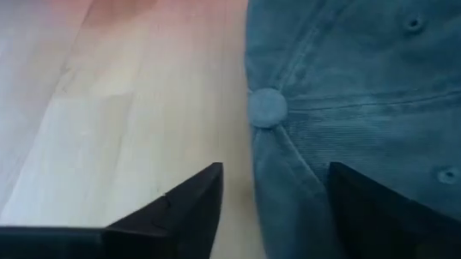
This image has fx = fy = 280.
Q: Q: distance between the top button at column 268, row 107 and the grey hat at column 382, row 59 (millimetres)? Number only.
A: 57
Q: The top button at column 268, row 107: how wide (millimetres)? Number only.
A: 16
